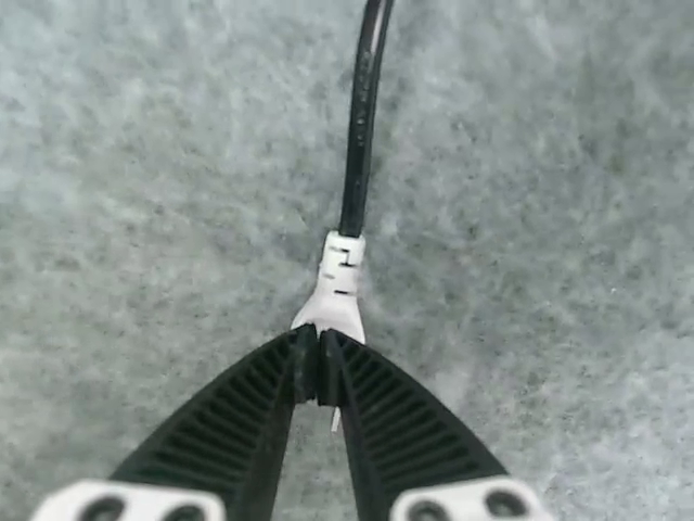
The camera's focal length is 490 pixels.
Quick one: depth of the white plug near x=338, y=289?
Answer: Approximately 12.3 centimetres.
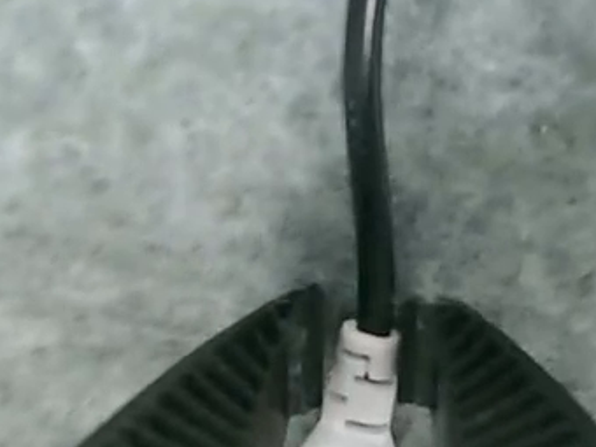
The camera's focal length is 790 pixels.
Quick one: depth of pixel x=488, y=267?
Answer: Approximately 11.7 centimetres.
